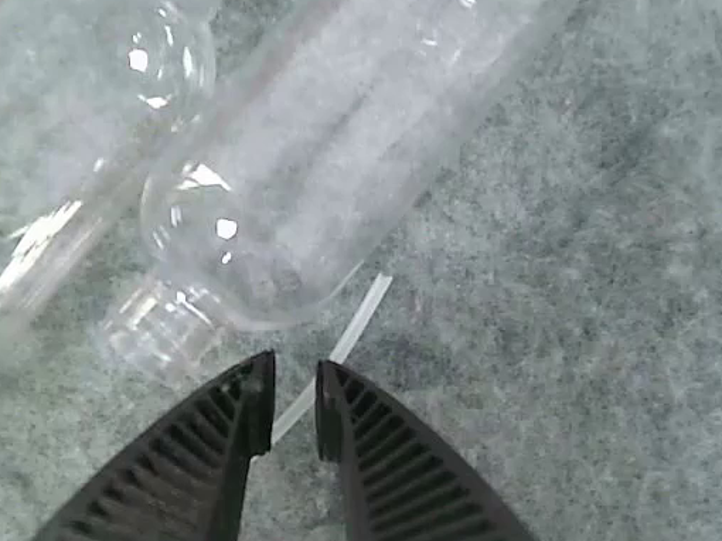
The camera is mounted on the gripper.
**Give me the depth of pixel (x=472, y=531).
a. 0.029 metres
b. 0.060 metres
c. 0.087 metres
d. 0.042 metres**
c. 0.087 metres

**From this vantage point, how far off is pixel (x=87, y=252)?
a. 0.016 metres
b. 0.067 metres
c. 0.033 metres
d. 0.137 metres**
d. 0.137 metres

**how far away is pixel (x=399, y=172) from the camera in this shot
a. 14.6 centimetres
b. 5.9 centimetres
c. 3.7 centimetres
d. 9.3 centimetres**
a. 14.6 centimetres

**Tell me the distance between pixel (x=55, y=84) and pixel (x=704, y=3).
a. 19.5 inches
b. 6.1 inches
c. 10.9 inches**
b. 6.1 inches

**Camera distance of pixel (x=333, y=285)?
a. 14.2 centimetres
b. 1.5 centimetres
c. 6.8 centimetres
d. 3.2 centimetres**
a. 14.2 centimetres

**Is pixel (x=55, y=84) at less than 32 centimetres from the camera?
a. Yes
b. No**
a. Yes

